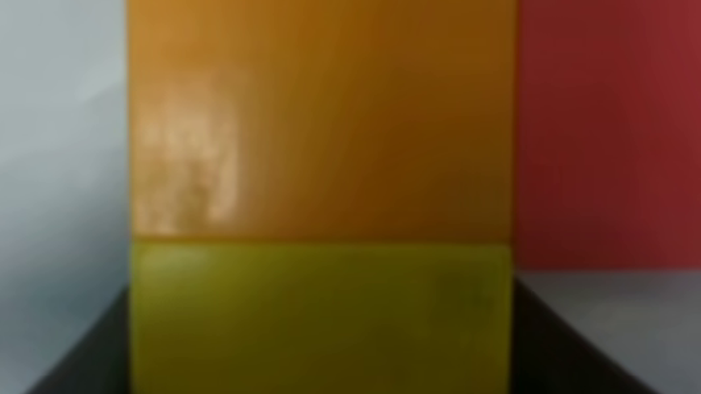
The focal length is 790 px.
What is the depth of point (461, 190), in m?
0.095
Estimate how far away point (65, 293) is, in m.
0.127
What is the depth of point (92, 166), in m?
0.124
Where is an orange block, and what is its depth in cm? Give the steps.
Location: (319, 49)
Endpoints: (129, 44), (514, 44)
Apparent span = 514 − 129 = 385 px
Actual span ≈ 4.5 cm
Depth = focal length × actual span / apparent span = 790 × 4.5 / 385 = 9.2 cm
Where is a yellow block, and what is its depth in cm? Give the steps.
Location: (319, 326)
Endpoints: (131, 328), (509, 328)
Apparent span = 509 − 131 = 378 px
Actual span ≈ 4.6 cm
Depth = focal length × actual span / apparent span = 790 × 4.6 / 378 = 9.6 cm
